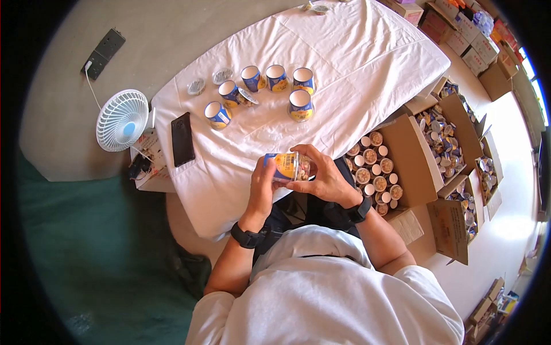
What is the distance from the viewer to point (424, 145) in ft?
1.990

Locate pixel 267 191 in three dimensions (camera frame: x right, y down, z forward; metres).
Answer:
(-0.029, 0.031, 0.293)

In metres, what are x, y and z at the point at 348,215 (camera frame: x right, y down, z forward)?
(0.124, 0.082, 0.320)

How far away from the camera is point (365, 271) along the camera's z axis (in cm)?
22.8

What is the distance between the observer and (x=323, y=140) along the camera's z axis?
0.405 meters

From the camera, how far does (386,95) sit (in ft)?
1.298

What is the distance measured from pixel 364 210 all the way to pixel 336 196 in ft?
0.199

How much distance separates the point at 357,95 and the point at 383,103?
0.075 m

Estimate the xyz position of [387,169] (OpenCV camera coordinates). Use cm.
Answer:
(46.8, -1.5, 70.1)

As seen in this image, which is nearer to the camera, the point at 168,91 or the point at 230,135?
the point at 230,135

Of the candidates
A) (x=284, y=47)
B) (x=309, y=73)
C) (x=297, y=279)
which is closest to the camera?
(x=297, y=279)

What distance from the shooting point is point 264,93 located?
0.449m

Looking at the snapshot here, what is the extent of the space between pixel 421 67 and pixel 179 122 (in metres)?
0.854

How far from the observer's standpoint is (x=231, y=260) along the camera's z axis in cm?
29.5

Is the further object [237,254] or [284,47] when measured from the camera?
[284,47]

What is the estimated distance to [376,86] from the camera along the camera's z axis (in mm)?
411

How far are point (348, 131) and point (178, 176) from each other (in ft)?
1.549

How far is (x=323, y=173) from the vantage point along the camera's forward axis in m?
0.301

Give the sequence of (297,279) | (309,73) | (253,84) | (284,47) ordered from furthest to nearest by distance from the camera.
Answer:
(284,47)
(253,84)
(309,73)
(297,279)

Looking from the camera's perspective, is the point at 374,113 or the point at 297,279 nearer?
the point at 297,279

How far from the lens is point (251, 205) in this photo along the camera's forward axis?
0.308m

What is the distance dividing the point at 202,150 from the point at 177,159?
9.2 centimetres

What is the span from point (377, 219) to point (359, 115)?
25.7 cm
